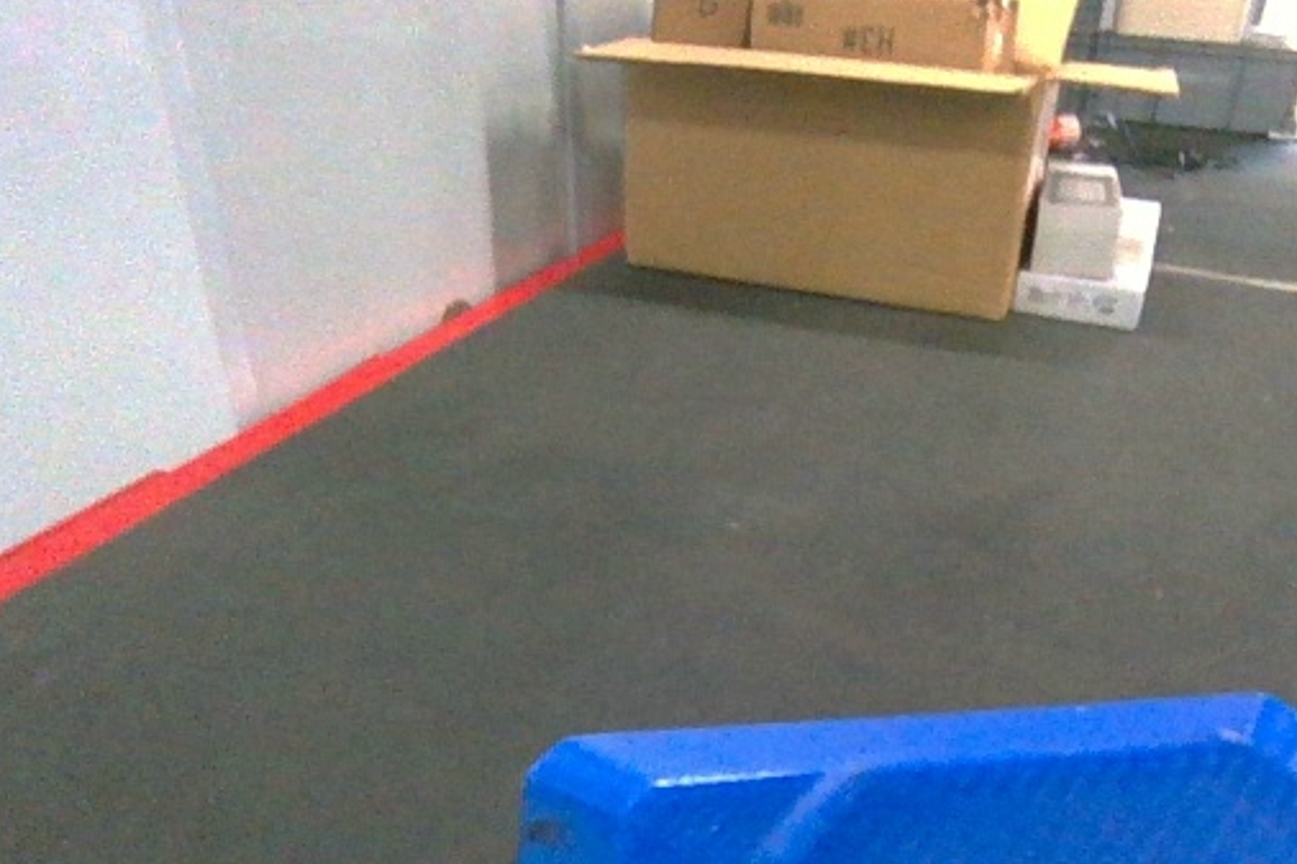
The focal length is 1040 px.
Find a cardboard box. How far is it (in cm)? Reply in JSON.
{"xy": [913, 29], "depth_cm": 107.3}
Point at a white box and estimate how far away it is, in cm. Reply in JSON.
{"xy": [1095, 301], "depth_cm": 117.2}
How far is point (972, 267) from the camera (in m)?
1.145
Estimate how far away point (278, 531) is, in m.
0.693
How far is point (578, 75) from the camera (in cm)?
125.3
